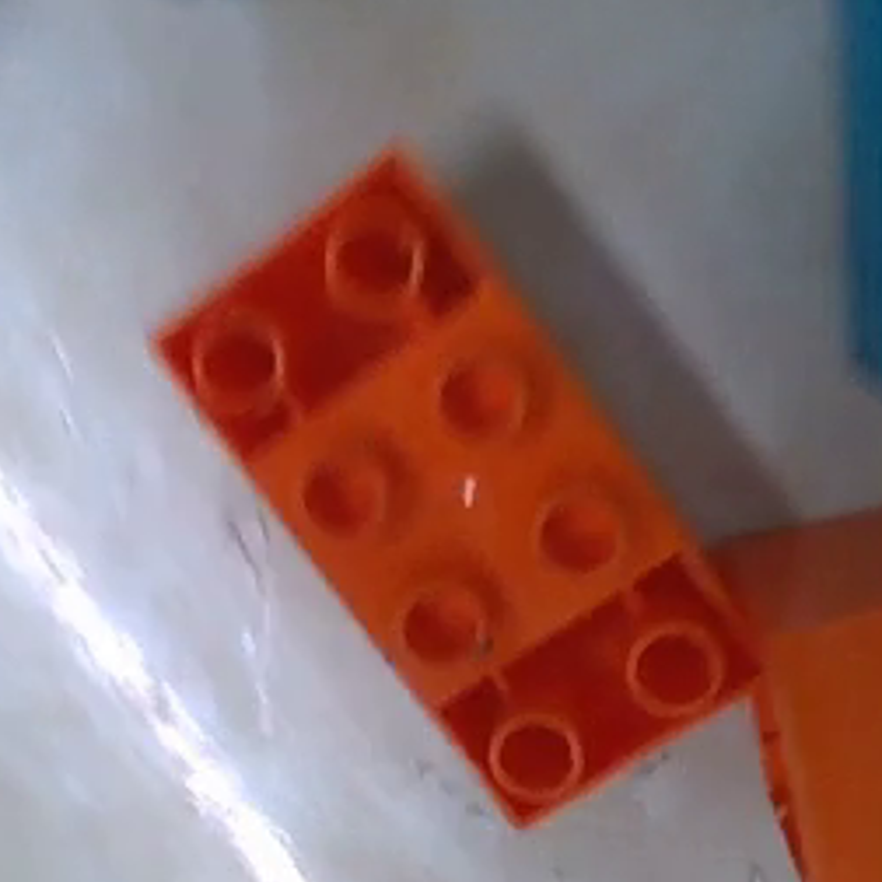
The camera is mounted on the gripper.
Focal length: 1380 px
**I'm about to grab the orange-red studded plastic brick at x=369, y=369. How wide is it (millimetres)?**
roughly 31 mm

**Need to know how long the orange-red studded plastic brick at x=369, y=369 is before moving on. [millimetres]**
roughly 62 mm

